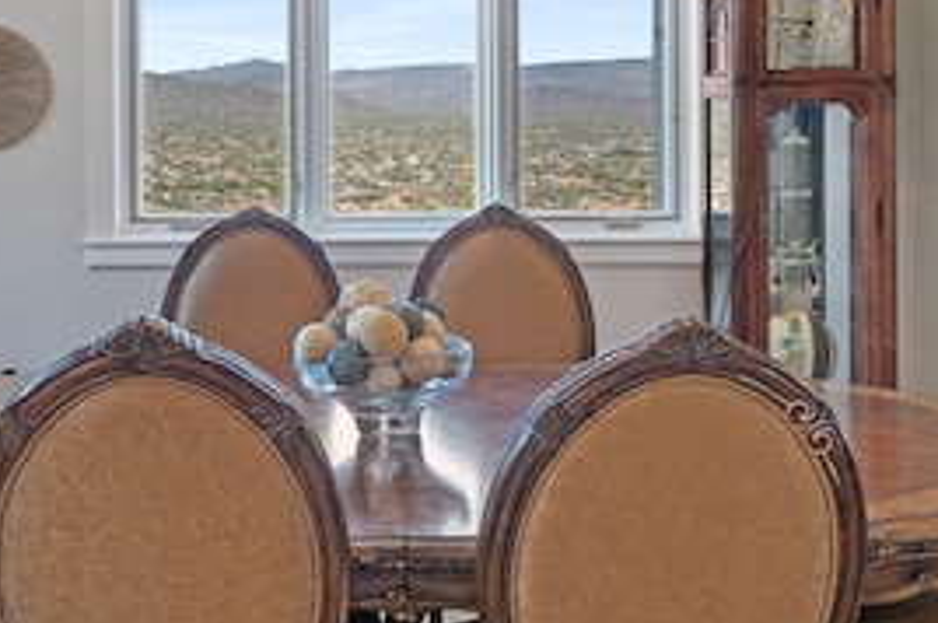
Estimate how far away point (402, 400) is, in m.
2.096
